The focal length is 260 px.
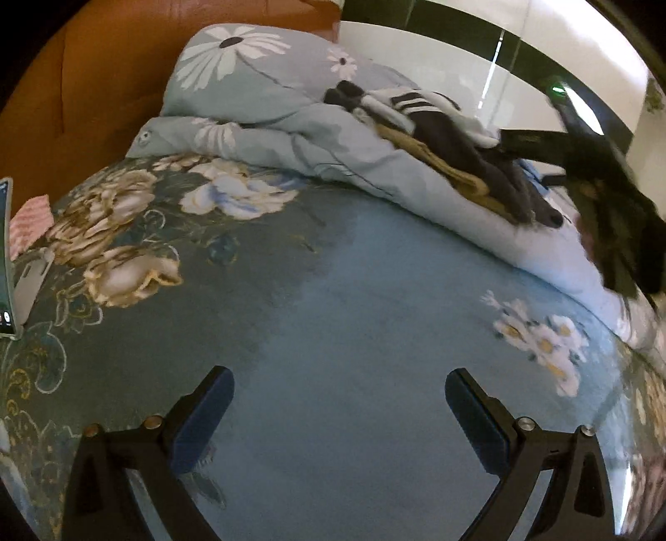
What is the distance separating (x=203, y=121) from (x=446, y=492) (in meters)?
0.572

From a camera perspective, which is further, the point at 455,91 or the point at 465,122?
the point at 455,91

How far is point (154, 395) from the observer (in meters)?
0.133

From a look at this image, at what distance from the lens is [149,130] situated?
0.317 metres

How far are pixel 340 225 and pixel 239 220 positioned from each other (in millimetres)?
120

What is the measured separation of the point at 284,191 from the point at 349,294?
0.190 meters

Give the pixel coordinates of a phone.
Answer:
(6, 259)

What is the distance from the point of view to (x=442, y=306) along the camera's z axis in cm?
24.0

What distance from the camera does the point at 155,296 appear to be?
0.605 feet

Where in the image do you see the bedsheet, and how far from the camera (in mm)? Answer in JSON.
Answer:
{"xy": [333, 311], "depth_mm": 212}

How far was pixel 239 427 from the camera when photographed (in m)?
0.137

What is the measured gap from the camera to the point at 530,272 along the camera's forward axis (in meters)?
0.317

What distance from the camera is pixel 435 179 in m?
0.310

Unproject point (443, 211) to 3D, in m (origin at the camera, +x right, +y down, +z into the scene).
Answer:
(0.146, -0.108, 0.316)

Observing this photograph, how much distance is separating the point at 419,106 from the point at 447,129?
0.200ft

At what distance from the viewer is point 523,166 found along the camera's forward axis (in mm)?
400

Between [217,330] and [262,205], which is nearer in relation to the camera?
[217,330]

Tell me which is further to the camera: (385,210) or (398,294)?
(385,210)

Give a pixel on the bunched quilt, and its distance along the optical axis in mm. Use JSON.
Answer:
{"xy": [291, 125], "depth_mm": 327}

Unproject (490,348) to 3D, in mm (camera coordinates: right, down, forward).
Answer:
(155, 58, 217)
